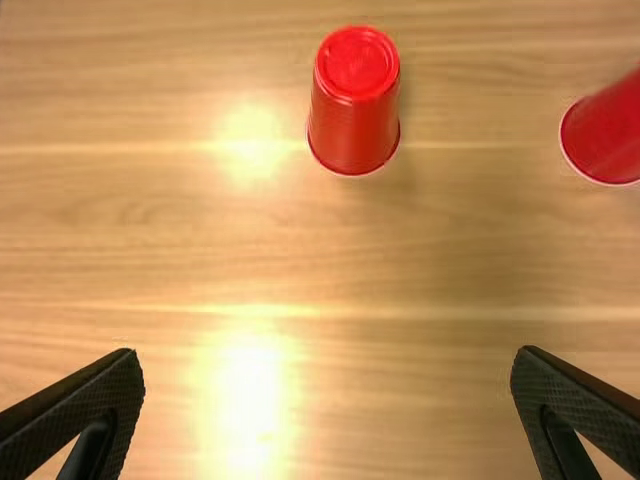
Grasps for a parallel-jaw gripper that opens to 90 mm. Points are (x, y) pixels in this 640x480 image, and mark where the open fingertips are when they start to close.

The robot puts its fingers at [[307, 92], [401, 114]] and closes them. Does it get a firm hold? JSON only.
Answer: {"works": true}

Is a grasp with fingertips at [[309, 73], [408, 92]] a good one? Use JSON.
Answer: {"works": true}

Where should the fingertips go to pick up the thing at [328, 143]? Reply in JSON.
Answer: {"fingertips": [[300, 95], [410, 101]]}

